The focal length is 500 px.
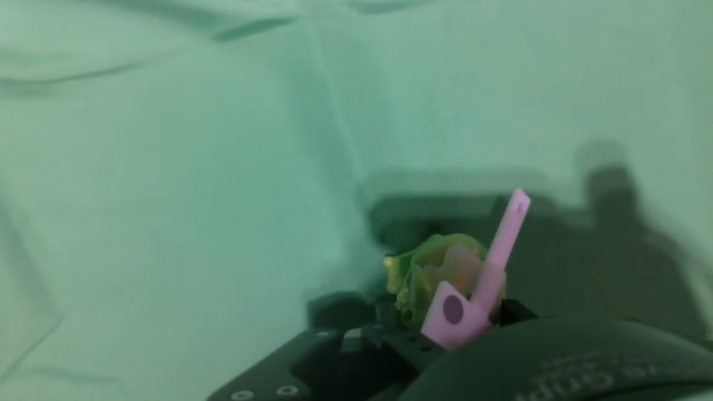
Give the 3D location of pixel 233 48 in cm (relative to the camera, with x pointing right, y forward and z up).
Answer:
(-6.2, 24.2, 7.4)

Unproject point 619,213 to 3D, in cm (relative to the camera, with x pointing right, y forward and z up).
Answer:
(13.7, 27.0, -0.6)

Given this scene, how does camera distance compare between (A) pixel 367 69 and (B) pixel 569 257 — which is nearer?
(A) pixel 367 69

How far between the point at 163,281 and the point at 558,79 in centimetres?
22.4

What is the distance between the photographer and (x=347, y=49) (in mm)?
246

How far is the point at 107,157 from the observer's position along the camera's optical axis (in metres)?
0.244

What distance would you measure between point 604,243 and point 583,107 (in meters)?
0.074

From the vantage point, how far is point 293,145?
0.250 meters

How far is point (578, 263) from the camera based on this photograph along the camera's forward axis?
27.2cm

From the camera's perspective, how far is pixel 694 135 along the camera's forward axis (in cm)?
26.6

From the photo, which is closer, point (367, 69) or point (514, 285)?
point (367, 69)

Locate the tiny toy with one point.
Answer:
(438, 277)

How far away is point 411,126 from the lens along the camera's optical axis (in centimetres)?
25.4

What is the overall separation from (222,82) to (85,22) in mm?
67

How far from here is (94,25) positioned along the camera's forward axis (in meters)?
0.235

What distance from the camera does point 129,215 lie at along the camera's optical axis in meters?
0.249

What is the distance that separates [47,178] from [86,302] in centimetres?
6.3
